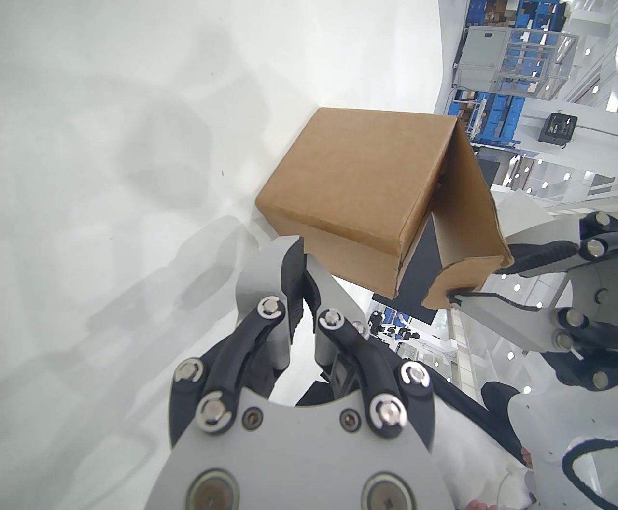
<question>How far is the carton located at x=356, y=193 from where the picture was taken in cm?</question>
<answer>11</answer>
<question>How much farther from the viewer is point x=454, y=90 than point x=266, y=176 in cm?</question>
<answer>485</answer>
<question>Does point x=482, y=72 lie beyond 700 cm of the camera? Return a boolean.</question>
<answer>False</answer>
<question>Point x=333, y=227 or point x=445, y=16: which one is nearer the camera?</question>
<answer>point x=333, y=227</answer>
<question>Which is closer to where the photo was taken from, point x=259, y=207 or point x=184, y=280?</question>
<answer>point x=184, y=280</answer>
